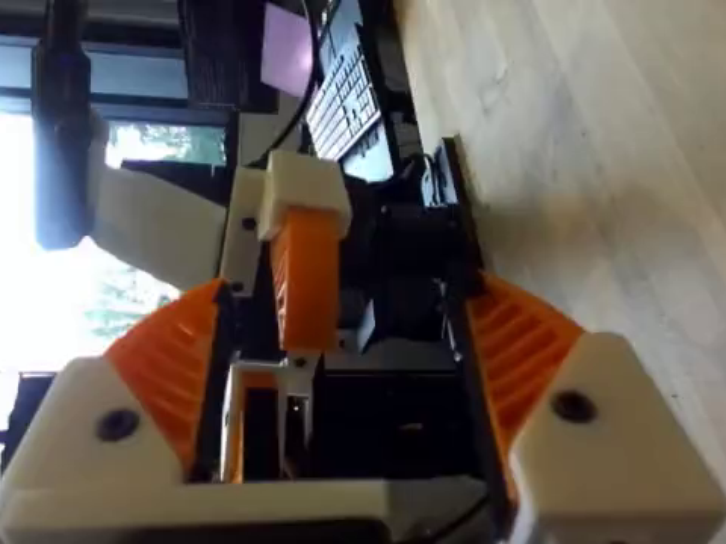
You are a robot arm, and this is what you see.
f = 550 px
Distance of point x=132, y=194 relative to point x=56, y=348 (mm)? 2568 mm.
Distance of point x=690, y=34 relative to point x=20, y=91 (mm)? 3730 mm.
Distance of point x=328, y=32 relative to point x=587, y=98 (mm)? 696 mm.
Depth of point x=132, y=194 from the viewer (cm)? 31.7 cm.
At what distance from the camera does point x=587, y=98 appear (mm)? 326 mm.
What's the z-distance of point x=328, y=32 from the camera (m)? 0.923 m.
